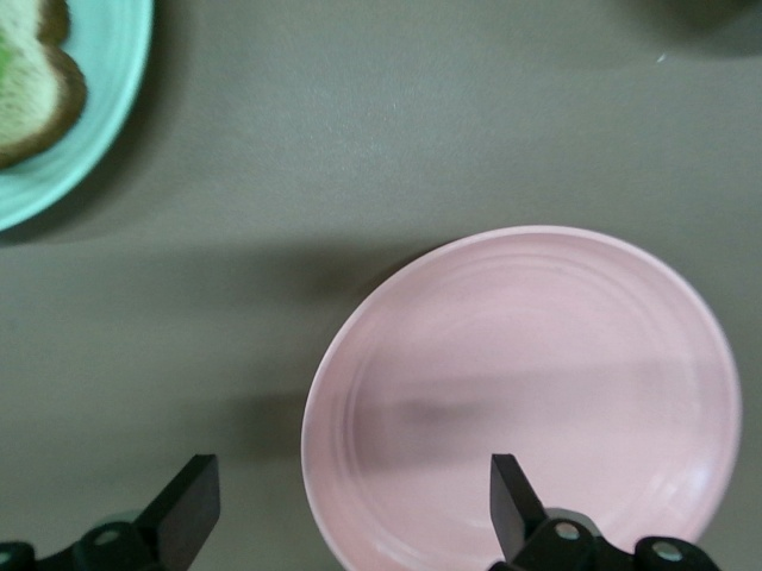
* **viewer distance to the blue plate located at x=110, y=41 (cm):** 17.7
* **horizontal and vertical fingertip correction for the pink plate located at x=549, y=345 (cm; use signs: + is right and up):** (8.9, 3.1)
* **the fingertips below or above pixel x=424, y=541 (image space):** above
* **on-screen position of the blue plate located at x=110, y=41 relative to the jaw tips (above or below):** above
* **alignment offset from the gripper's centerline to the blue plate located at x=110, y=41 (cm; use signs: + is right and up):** (-9.6, 15.7)
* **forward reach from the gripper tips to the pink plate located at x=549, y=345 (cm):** 5.9
